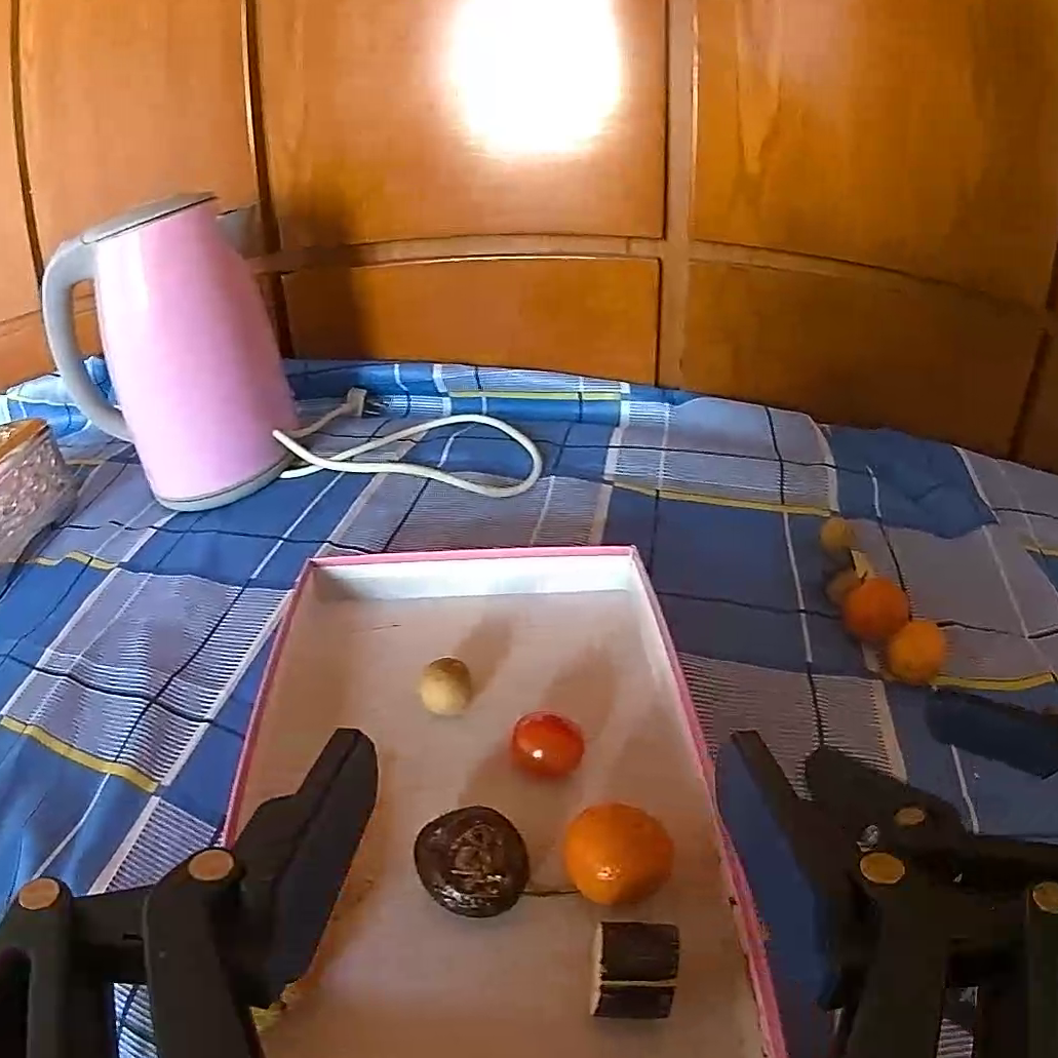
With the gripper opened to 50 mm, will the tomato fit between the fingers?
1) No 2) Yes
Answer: 2) Yes
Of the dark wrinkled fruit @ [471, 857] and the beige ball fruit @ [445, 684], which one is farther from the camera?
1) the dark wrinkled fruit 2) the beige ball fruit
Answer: 2) the beige ball fruit
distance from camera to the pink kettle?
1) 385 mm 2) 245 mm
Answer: 1) 385 mm
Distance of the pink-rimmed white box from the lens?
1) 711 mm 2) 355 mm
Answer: 2) 355 mm
